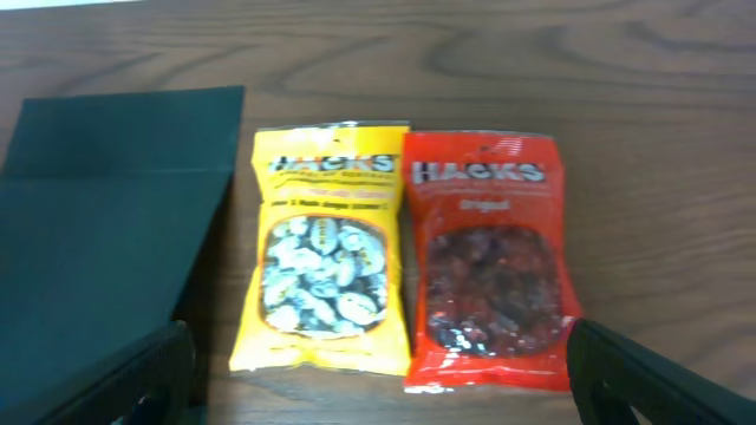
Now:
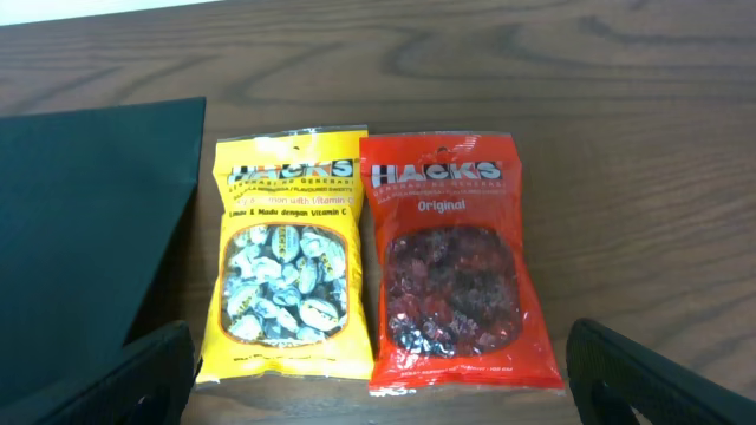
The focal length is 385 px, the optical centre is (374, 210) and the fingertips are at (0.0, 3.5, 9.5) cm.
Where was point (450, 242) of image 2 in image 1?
[492, 242]
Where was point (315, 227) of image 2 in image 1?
[355, 220]
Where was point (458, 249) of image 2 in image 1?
[500, 250]
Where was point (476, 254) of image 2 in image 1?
[518, 255]
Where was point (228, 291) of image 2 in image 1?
[266, 280]
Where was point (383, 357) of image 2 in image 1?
[420, 354]
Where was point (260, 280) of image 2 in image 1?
[299, 271]
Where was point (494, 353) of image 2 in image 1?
[533, 356]
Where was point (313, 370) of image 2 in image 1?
[349, 363]
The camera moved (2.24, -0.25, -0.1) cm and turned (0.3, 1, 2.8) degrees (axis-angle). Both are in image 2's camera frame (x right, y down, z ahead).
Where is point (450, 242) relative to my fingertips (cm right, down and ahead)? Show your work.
Match in image 1: (492, 242)
Lens distortion: small
Without the rotation = (492, 242) rotated by (-0.3, -1, -2.8) degrees = (486, 238)
Shift in x = 486 - 450 = 36 px
Pixels from centre = 486 - 374 = 112 px
Depth = (focal length · move right - pixels from centre · move ahead) / shift = (385 · 2.24 - 112 · (-0.1)) / 36 = (862.4 - (-11.2)) / 36 = 873.6 / 36 = 24.3 cm
Right of the camera = (x - centre x) · depth / focal length = (450 - 374) · 24.3 / 385 = 4.8 cm
Down from the camera = (y - centre y) · depth / focal length = (242 - 210) · 24.3 / 385 = 2.0 cm
From the fingertips = (right, down, depth) - fingertips = (4.8, 2.0, 24.3) - (0.0, 3.5, 9.5) = (4.8, -1.5, 14.8) cm
Is that point where the fingertips would close? no
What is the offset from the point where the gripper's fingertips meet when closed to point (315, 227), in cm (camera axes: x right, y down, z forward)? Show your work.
Match in image 1: (355, 220)
Lens distortion: small
Without the rotation = (355, 220) rotated by (-0.3, -1, -2.8) degrees = (349, 223)
Shift in x = 349 - 315 = 34 px
Pixels from centre = 349 - 374 = -25 px
Depth = (focal length · move right - pixels from centre · move ahead) / shift = (385 · 2.24 - (-25) · (-0.1)) / 34 = (862.4 - 2.5) / 34 = 859.9 / 34 = 25.3 cm
Right of the camera = (x - centre x) · depth / focal length = (315 - 374) · 25.3 / 385 = -3.9 cm
Down from the camera = (y - centre y) · depth / focal length = (227 - 210) · 25.3 / 385 = 1.1 cm
From the fingertips = (right, down, depth) - fingertips = (-3.9, 1.1, 25.3) - (0.0, 3.5, 9.5) = (-3.9, -2.4, 15.8) cm
Is that point where the fingertips would close? no
